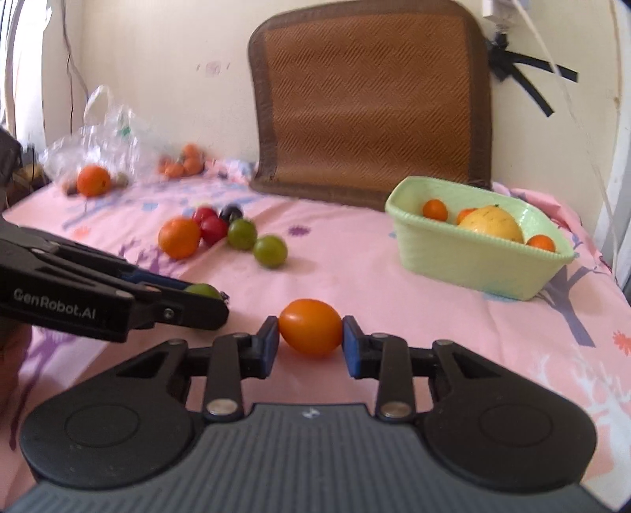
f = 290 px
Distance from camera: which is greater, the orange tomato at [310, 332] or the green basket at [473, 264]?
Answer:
green basket
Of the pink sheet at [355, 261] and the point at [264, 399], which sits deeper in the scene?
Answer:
pink sheet at [355, 261]
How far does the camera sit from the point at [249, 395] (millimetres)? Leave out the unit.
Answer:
138
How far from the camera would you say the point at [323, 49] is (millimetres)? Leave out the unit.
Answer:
385
